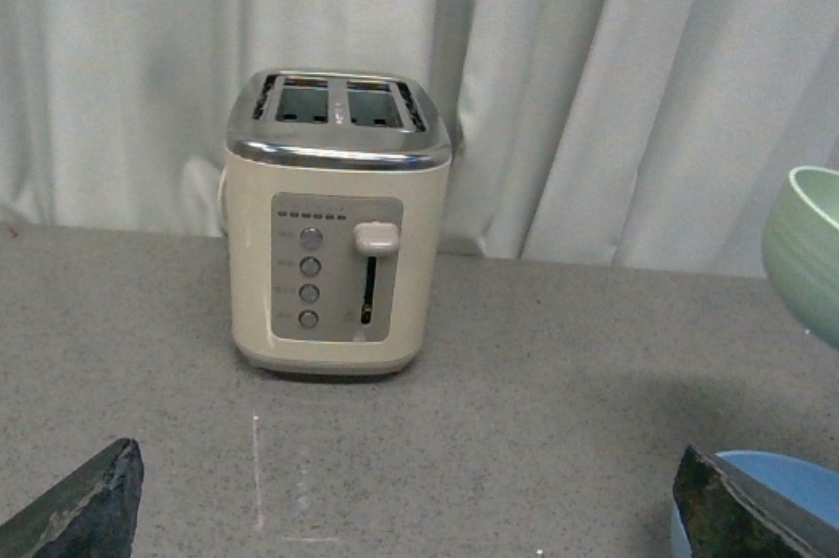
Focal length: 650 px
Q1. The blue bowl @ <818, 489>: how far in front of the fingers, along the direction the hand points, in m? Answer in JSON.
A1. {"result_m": 0.200}

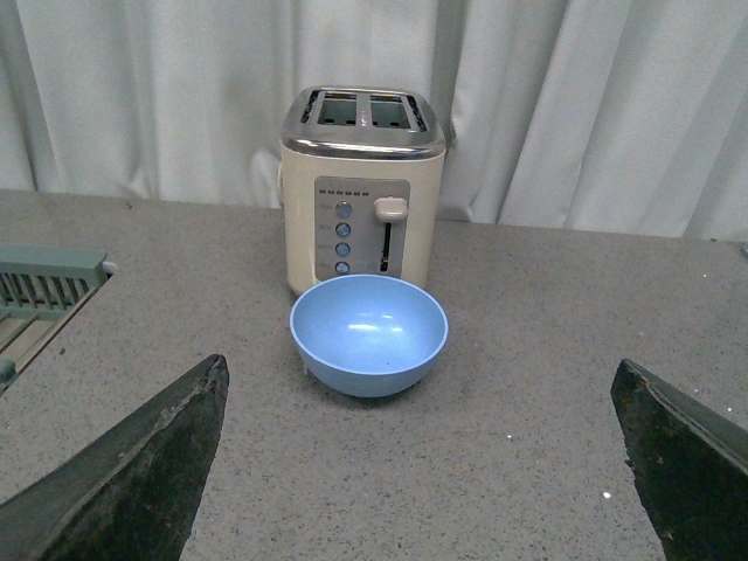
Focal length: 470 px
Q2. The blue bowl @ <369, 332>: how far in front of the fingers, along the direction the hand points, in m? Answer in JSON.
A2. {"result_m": 0.300}

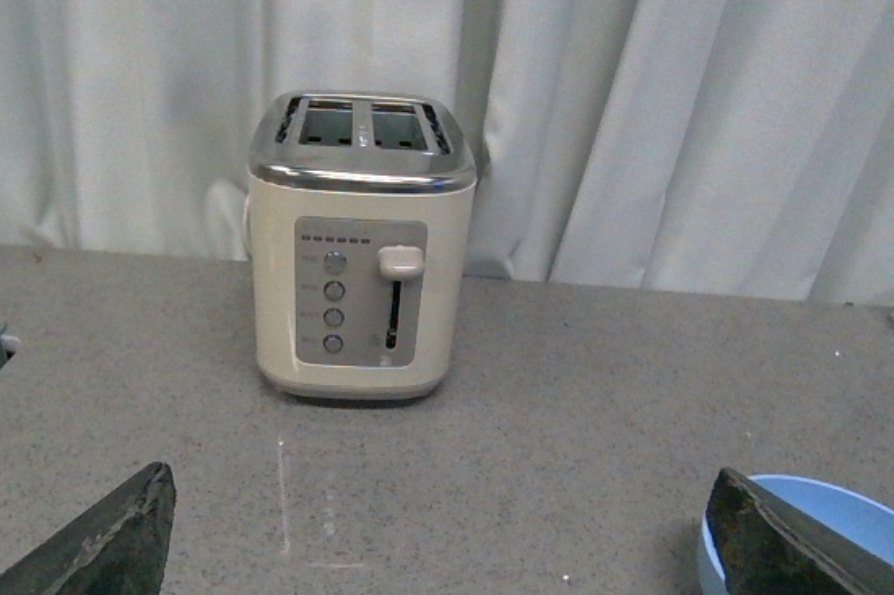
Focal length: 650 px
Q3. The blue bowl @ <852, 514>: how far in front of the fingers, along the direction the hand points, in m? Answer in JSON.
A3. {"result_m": 0.199}

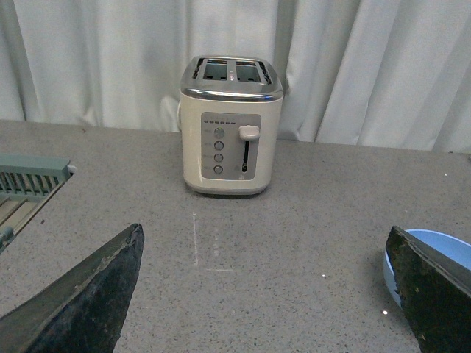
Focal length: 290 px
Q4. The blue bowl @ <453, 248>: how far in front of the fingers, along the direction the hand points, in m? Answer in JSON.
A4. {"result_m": 0.199}

